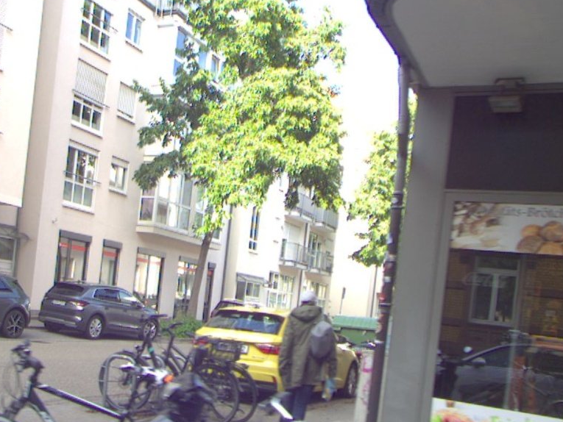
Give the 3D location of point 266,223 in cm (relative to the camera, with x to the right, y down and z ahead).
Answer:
(-90, 68, 3987)

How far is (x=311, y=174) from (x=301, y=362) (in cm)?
1908

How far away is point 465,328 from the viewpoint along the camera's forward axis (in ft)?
22.6

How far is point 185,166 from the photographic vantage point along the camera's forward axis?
2703 cm

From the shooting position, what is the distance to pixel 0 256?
24.4m

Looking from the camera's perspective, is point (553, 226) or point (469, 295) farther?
point (469, 295)

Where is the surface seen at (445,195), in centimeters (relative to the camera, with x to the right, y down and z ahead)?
(144, -11, 682)

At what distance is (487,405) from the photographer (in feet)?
22.0

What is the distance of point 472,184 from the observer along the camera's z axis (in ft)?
22.2

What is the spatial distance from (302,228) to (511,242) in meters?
38.3

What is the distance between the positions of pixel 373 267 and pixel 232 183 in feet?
112

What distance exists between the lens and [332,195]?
25400 millimetres

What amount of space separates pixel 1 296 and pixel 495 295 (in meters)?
13.7

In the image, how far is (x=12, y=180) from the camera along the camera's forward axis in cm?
2004

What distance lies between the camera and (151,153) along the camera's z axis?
29.7 m

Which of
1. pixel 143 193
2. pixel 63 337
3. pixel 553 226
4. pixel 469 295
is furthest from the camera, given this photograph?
pixel 143 193

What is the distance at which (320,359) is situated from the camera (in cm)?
745

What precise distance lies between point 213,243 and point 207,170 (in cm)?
979

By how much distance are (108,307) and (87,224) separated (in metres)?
6.18

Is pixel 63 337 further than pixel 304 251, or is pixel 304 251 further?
pixel 304 251

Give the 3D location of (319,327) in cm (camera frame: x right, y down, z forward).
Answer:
(37, 114, 739)

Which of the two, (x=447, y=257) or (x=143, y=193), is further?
(x=143, y=193)

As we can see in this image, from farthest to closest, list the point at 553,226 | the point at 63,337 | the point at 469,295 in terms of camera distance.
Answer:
the point at 63,337 > the point at 469,295 > the point at 553,226
